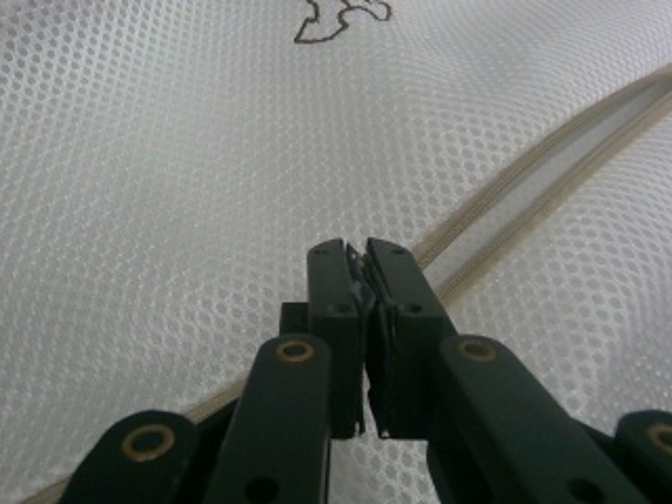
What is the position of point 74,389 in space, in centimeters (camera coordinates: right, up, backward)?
(-6.6, -3.5, -11.2)

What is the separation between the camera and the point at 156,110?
0.150 m

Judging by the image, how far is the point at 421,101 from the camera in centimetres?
16.3

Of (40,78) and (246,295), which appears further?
(40,78)

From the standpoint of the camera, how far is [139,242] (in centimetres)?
13.0

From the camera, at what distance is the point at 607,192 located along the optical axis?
151mm

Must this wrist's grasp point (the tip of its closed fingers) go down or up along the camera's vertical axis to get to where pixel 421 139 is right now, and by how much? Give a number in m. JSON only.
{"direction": "up", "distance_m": 0.044}

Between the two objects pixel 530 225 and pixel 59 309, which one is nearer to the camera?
pixel 59 309

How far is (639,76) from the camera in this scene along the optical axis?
19.0 cm

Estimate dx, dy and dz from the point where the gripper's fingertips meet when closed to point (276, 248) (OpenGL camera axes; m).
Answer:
(-0.021, 0.007, -0.019)

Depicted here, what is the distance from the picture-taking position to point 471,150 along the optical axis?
0.152 m

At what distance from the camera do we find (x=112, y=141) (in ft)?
0.468

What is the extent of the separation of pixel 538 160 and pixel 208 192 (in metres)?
0.109

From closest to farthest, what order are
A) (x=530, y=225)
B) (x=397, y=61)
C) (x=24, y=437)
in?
(x=24, y=437) → (x=530, y=225) → (x=397, y=61)

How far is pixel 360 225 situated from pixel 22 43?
126mm

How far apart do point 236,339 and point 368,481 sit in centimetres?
4.7

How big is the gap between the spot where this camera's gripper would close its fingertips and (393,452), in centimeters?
4.1

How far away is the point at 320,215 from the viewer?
0.139 metres

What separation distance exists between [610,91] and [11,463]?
8.94 inches

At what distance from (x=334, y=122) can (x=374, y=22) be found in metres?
0.054

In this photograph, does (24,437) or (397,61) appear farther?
(397,61)

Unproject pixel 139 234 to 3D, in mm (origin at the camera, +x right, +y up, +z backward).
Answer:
(-58, 5, -132)

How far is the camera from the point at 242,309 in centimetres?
11.8

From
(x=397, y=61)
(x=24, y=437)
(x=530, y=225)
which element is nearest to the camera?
(x=24, y=437)

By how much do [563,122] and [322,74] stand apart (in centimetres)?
8.8

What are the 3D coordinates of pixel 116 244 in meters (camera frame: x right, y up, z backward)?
(-0.064, 0.002, -0.129)

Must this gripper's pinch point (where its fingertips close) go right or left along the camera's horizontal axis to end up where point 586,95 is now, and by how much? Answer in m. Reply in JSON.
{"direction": "right", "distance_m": 0.091}
